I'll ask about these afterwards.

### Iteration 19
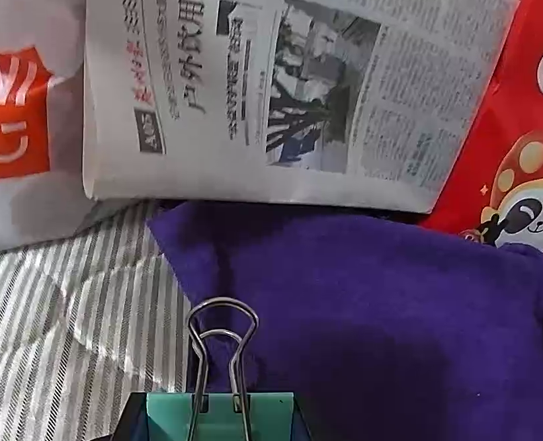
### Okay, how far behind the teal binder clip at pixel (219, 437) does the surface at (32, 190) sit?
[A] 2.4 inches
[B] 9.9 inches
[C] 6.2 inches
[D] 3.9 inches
D


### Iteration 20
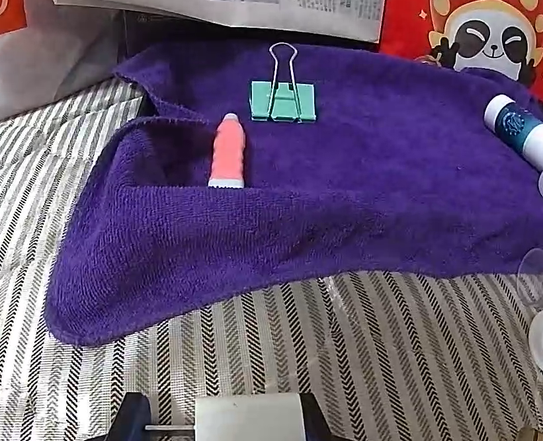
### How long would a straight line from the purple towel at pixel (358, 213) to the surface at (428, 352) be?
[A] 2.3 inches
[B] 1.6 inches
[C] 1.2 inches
A

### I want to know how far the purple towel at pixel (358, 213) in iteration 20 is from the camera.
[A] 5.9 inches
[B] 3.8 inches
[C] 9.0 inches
A

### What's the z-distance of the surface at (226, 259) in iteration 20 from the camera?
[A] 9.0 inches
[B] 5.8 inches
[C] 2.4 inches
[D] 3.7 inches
B

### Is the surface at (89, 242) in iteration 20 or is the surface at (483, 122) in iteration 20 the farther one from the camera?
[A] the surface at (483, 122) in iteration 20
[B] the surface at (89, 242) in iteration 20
A

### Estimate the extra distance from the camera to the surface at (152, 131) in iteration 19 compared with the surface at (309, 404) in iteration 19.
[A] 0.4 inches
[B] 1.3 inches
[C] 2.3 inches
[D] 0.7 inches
C

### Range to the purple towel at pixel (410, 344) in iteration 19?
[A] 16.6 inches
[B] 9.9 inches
B

